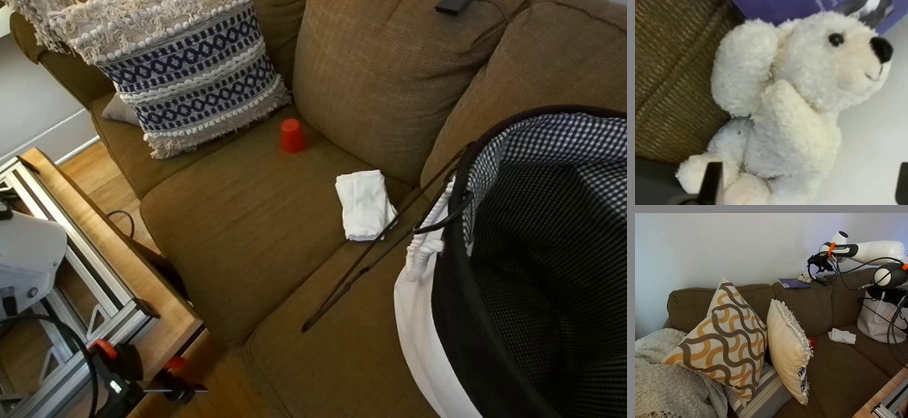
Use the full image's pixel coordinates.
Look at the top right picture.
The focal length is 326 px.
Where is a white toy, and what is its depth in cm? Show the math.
Position in the image: (793, 130)
Edges: (713, 70), (839, 147)
Size in pixels = sqrt((839 - 713)**2 + (147 - 70)**2) = 148 px
Actual size ~ 9.7 cm
Distance = focal length * actual size / size in pixels = 326 * 9.7 / 148 = 21.4 cm
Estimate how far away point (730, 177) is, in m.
0.24
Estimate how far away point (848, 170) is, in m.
0.34
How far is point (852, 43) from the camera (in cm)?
18.2
